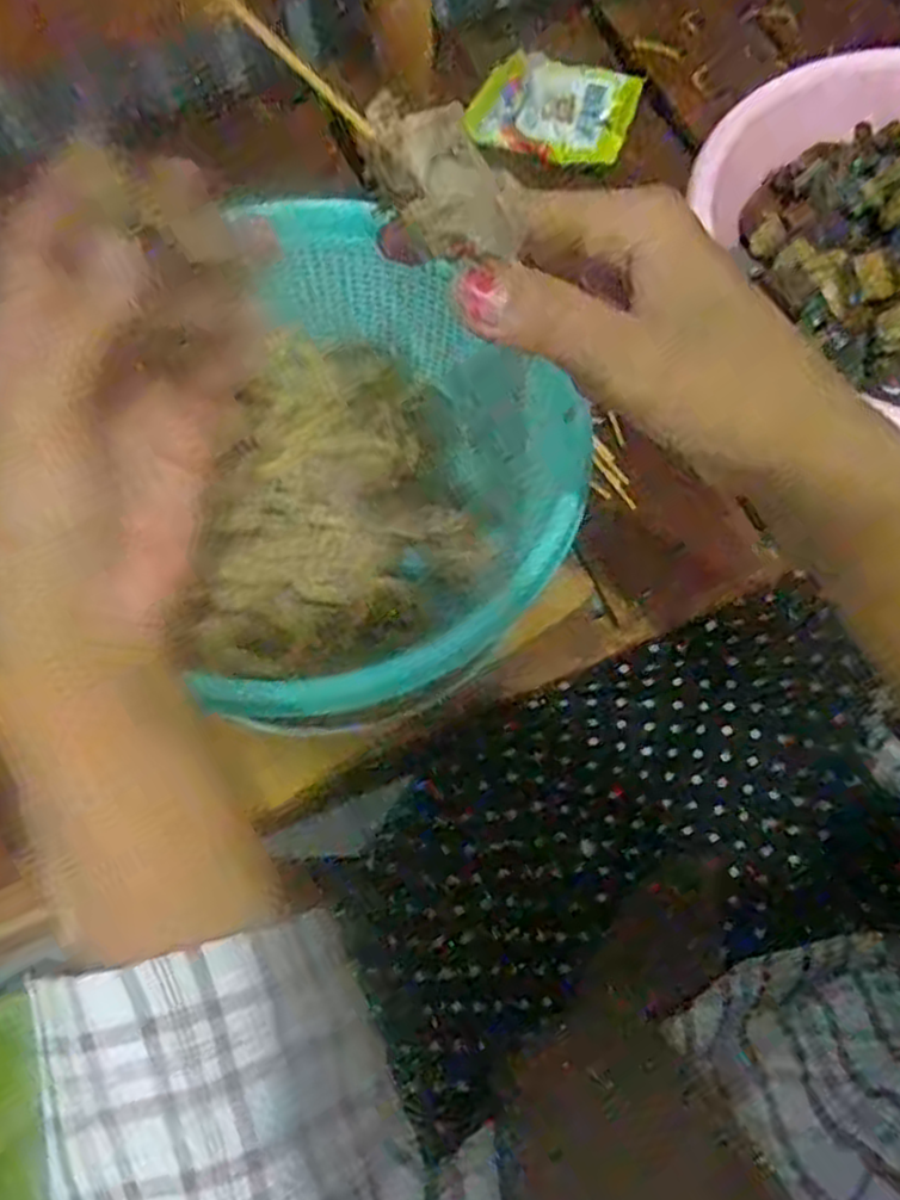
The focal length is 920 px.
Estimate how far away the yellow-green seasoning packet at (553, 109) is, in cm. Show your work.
Edges: (477, 91), (629, 131)
True size ≈ 10.2 cm
Size in the image = √((629 - 477)² + (131 - 91)²) = 157 px
Distance from the camera = focal length · true size / size in the image = 920 · 10.2 / 157 = 59.8 cm
